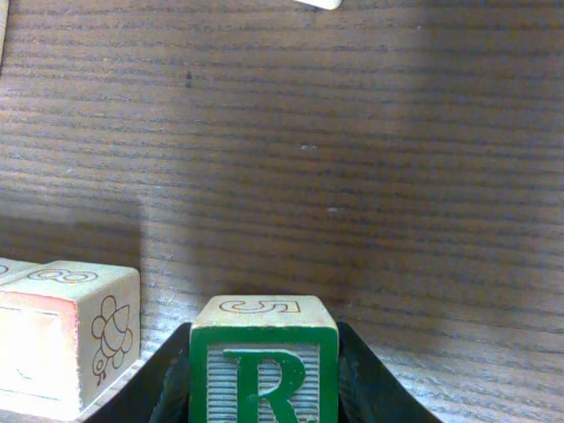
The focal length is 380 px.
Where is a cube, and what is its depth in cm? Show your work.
Position in the image: (262, 353)
Edge pixels: (190, 359), (337, 359)
Size in the image = 337 - 190 = 147 px
True size ~ 2.9 cm
Depth = focal length * true size / size in the image = 380 * 2.9 / 147 = 7.5 cm
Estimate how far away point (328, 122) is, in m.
0.100
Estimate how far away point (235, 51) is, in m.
0.103
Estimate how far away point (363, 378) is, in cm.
6.7
